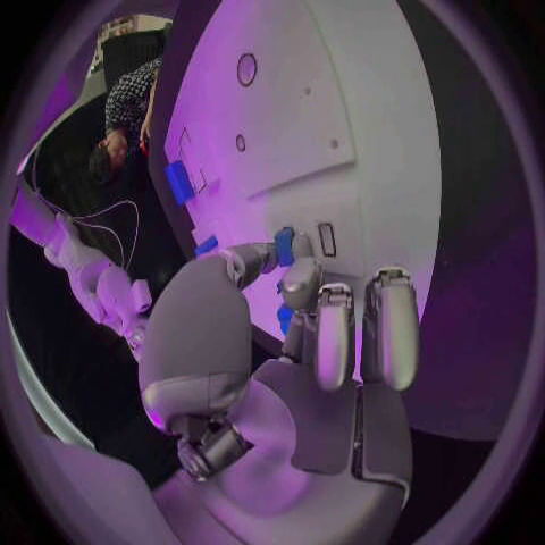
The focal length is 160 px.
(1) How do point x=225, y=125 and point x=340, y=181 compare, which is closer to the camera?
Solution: point x=340, y=181
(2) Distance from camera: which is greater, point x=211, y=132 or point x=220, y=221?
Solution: point x=220, y=221
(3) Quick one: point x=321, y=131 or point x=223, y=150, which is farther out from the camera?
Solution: point x=223, y=150
